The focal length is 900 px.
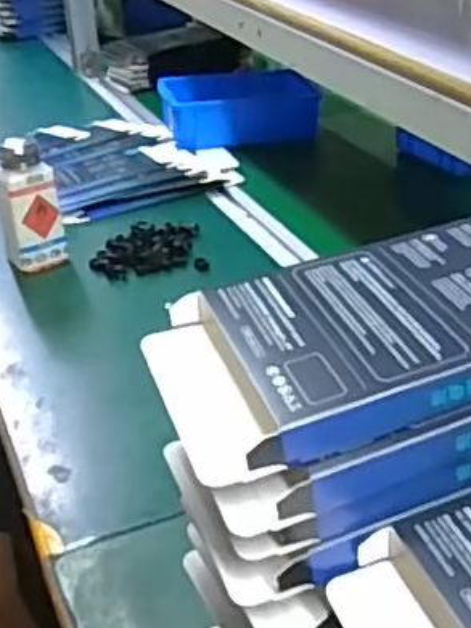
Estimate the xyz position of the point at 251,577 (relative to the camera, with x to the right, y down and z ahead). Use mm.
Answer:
(6, 95, 337)

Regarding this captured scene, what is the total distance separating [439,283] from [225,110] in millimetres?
812

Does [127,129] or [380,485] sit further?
[127,129]

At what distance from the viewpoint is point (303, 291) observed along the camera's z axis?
1.214ft

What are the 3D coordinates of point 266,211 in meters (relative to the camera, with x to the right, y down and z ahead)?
(0.034, -0.116, 1.013)

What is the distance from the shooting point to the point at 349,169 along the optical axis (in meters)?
1.156

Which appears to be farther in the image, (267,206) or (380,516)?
(267,206)

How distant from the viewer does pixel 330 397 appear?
0.315m

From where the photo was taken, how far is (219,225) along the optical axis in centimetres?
97.1

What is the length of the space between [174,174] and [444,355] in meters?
0.745

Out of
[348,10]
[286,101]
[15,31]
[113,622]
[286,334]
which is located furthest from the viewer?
[15,31]

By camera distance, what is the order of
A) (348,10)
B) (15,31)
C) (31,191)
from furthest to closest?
1. (15,31)
2. (348,10)
3. (31,191)

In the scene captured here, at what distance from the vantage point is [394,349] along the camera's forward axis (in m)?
0.331

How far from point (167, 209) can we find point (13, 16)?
84.4 cm

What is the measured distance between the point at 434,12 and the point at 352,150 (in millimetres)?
255

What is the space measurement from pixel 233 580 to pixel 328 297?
11.3cm

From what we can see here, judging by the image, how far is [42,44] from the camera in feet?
5.480

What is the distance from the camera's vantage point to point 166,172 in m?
1.038

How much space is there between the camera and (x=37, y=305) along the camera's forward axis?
897mm

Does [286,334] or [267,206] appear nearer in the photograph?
[286,334]

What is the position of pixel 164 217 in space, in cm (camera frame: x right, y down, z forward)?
(-7.8, -10.7, 99.6)

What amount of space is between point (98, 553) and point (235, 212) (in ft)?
1.667

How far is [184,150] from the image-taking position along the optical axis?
1125 mm
